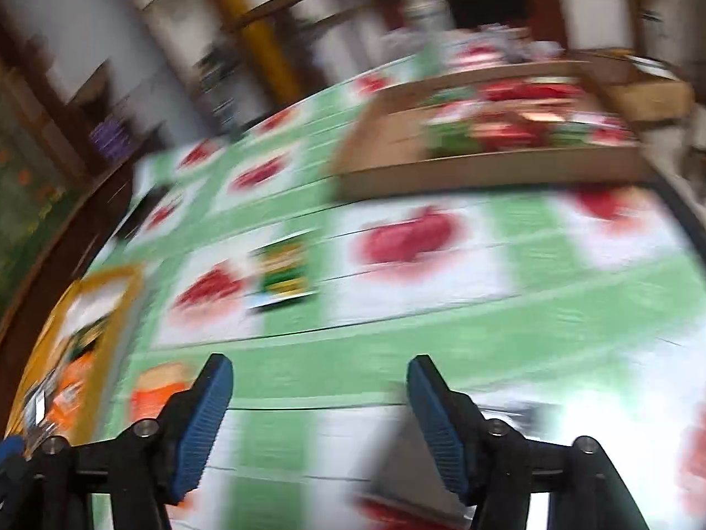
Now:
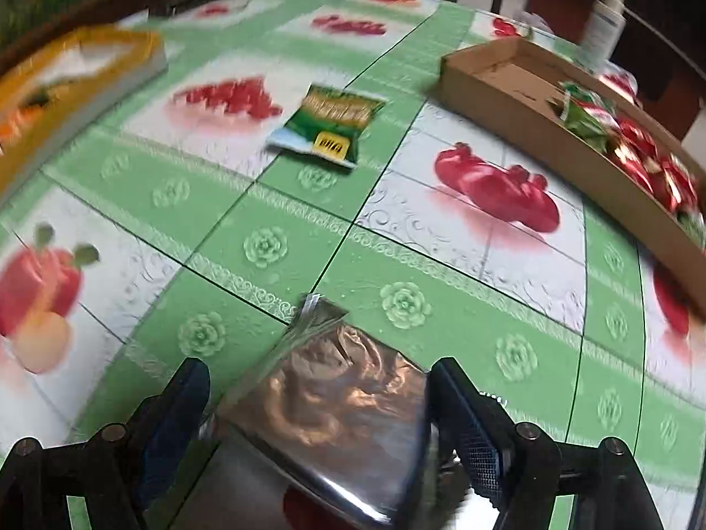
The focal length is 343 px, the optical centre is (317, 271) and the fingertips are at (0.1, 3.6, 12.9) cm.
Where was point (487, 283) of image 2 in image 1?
[432, 310]
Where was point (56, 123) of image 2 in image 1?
[105, 362]
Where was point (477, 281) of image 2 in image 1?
[424, 313]
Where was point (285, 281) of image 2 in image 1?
[305, 386]
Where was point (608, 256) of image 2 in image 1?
[520, 218]
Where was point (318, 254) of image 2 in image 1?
[316, 360]
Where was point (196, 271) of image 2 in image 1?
[252, 408]
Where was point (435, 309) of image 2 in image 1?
[402, 349]
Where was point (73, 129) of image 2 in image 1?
[117, 361]
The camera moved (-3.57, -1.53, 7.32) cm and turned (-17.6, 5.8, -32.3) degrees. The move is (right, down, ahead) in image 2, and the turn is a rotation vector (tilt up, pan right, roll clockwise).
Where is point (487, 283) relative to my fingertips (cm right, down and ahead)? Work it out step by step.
Same point in image 1: (432, 310)
Lens distortion: too large to triangulate
Depth ≈ 15.1 cm
Right of the camera ≈ 8.2 cm
Down from the camera ≈ 0.6 cm
Offset = (right, down, depth) - fingertips = (8.2, 0.6, 15.1) - (0.1, 3.6, 12.9) = (8.1, -3.0, 2.2) cm
Between the fingers? no
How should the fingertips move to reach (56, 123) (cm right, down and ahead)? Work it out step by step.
Same point in image 1: (105, 362)
Lens distortion: too large to triangulate
Depth ≈ 18.1 cm
Right of the camera ≈ -19.4 cm
Down from the camera ≈ -11.0 cm
Offset = (right, down, depth) - fingertips = (-19.4, -11.0, 18.1) - (0.1, 3.6, 12.9) = (-19.5, -14.6, 5.2) cm
Between the fingers? no
